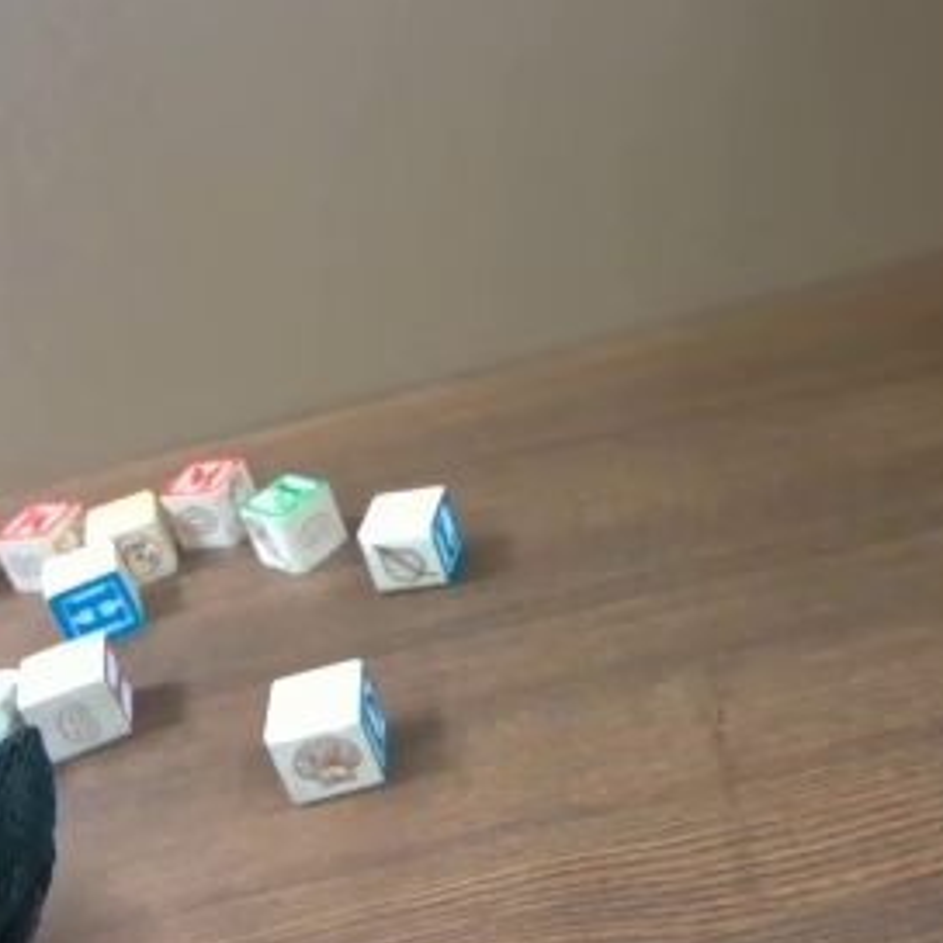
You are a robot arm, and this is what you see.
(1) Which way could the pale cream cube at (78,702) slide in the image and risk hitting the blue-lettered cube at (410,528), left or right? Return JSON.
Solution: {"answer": "right"}
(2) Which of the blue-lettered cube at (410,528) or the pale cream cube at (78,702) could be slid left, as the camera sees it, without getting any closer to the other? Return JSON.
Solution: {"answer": "the pale cream cube"}
